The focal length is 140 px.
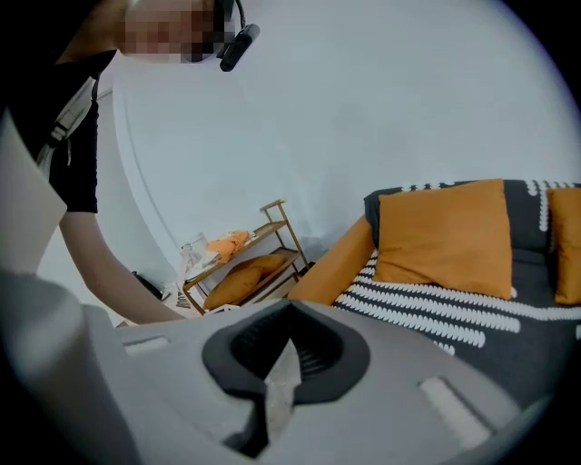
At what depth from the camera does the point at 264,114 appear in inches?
35.24

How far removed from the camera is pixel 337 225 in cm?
96.3

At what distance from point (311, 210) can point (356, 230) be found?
0.489 meters

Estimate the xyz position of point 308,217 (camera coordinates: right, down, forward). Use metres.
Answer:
(0.126, -0.101, 1.133)

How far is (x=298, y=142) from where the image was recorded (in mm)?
842

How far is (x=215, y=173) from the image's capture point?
2.722 feet

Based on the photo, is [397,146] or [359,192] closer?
[397,146]

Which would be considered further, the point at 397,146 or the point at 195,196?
the point at 195,196

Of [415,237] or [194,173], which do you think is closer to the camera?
[415,237]

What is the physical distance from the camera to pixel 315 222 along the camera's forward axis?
43.27 inches

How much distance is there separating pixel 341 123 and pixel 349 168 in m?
0.245

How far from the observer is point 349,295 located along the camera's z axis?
0.470 meters

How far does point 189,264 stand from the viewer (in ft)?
2.012

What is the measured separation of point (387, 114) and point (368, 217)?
0.501 m

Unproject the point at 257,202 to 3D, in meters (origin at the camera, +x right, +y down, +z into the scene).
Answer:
(-0.268, -0.208, 1.006)

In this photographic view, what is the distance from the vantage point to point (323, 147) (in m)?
0.743

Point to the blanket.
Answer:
(471, 318)

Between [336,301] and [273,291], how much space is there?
697 mm
